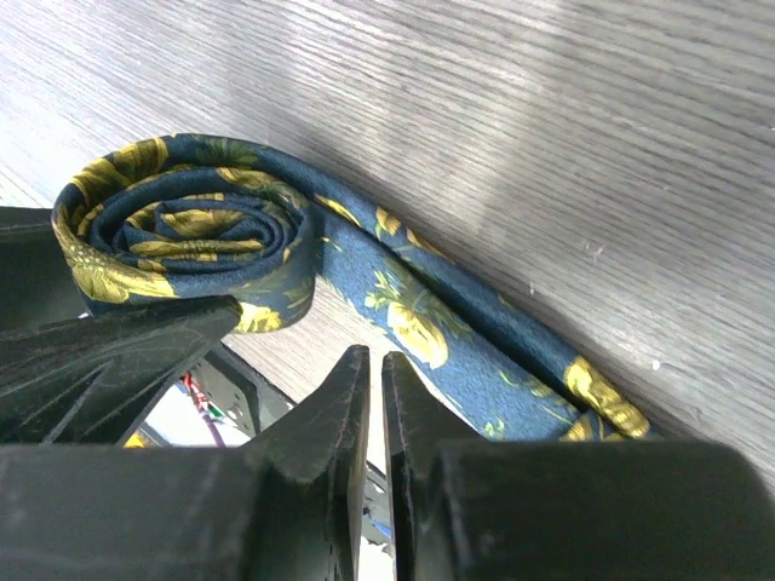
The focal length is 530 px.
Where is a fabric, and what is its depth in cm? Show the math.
Location: (200, 214)
Edge pixels: (61, 192), (577, 355)
Span in pixels = sqrt((577 - 61)**2 + (355 - 192)**2) = 541 px
Physical span ~ 14.0 cm
Depth = focal length * physical span / span in pixels = 530 * 14.0 / 541 = 13.7 cm
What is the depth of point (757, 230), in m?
0.094
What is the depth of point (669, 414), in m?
0.132
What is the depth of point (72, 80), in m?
0.254
